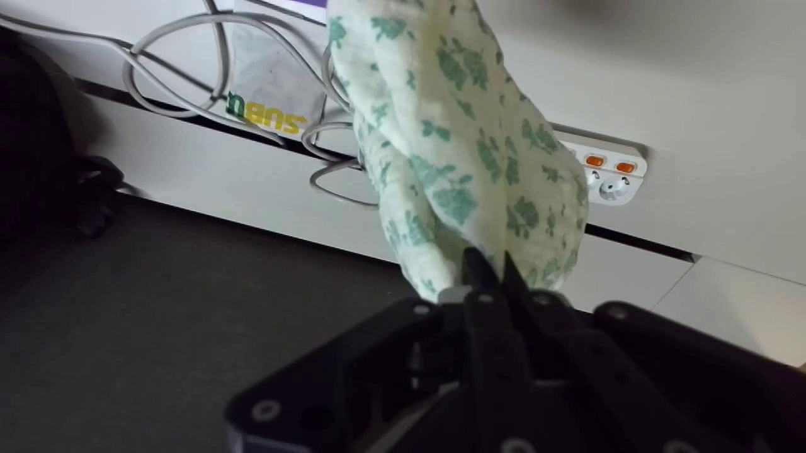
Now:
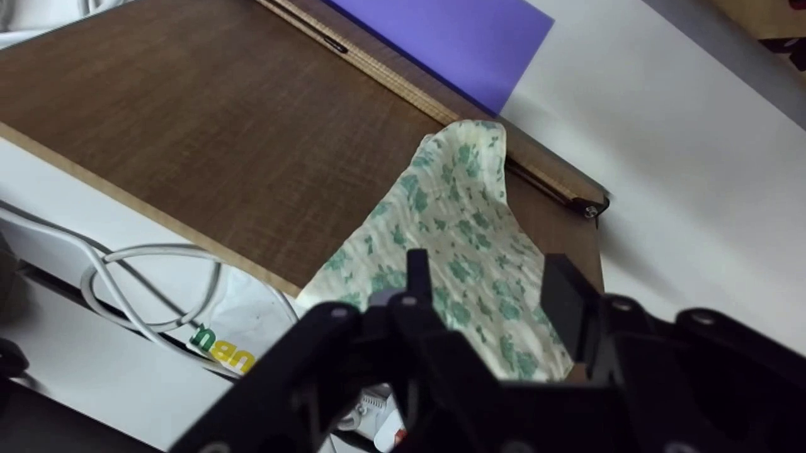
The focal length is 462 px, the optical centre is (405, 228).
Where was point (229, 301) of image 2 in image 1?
[241, 61]
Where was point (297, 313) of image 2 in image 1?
[303, 55]
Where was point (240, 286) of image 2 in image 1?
[245, 43]
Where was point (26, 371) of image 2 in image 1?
[124, 181]
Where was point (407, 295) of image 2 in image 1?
on the gripper
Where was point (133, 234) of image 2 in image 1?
[145, 19]
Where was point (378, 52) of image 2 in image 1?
out of view
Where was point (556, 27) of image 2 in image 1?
out of view
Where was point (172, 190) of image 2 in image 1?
out of view
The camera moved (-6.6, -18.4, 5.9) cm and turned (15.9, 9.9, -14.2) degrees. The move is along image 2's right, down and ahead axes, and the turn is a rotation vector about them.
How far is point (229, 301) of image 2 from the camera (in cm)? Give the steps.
In image 1: (241, 61)
Lens distortion: small
With the camera's turn undone = (241, 61) rotated by (-15.9, -9.9, 14.2) degrees = (192, 144)
Disparity in y = 144 - 301 = -157 px
Pixels from centre = 144 - 228 = -84 px
Depth = (focal length * move down - pixels from centre * move ahead) / disparity = (462 * (-18.4) - (-84) * 5.9) / (-157) = (-8500.8 - (-495.6)) / (-157) = -8005.2 / (-157) = 51.0 cm
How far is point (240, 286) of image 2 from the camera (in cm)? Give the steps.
In image 1: (245, 43)
Lens distortion: small
With the camera's turn undone = (245, 43) rotated by (-15.9, -9.9, 14.2) degrees = (203, 130)
Disparity in y = 130 - 286 = -156 px
Pixels from centre = 130 - 228 = -98 px
Depth = (focal length * move down - pixels from centre * move ahead) / disparity = (462 * (-18.4) - (-98) * 5.9) / (-156) = (-8500.8 - (-578.2)) / (-156) = -7922.6 / (-156) = 50.8 cm
